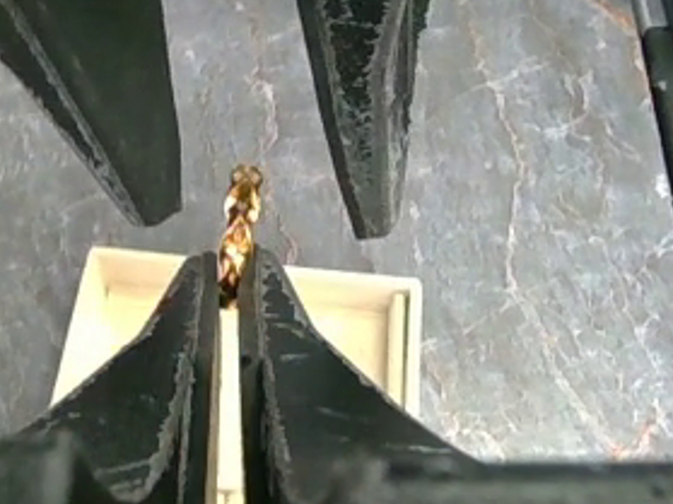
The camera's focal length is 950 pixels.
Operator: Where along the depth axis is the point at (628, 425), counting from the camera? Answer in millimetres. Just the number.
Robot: 383
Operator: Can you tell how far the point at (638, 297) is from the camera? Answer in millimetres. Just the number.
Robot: 407
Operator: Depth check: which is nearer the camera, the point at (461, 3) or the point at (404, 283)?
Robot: point at (404, 283)
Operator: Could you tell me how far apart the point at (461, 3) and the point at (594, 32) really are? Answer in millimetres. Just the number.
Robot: 66
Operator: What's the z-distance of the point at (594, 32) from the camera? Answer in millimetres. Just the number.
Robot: 470
